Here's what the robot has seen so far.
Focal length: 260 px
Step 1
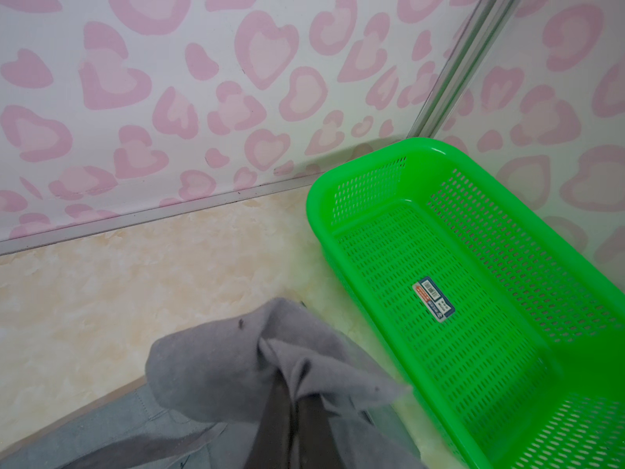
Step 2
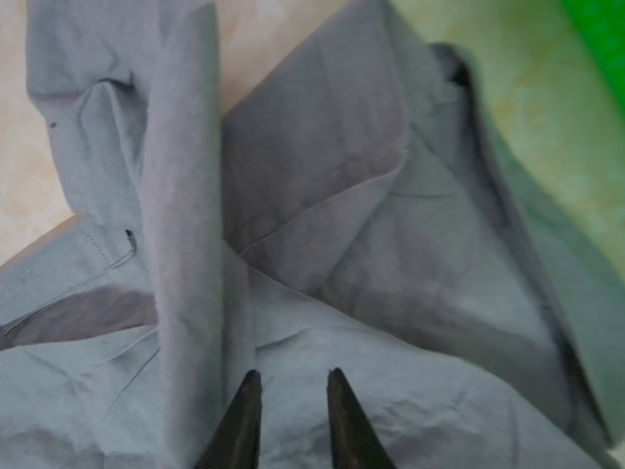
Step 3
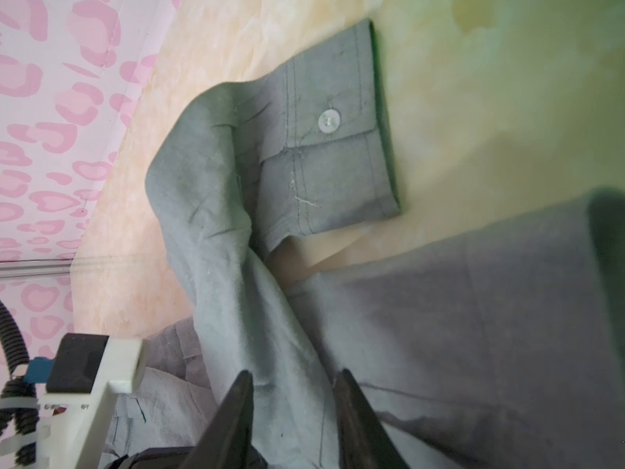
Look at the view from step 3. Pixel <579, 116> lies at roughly 9.3 centimetres from the camera.
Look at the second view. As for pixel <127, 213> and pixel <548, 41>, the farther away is pixel <127, 213>.
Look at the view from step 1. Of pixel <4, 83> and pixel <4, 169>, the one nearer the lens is pixel <4, 83>.
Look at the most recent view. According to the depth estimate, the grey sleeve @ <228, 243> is 13.9 centimetres from the camera.
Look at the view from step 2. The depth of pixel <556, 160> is 13.4 centimetres.
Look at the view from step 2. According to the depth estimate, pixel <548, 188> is 13.5 centimetres from the camera.
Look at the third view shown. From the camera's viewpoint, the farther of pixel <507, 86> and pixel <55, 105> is pixel <55, 105>.
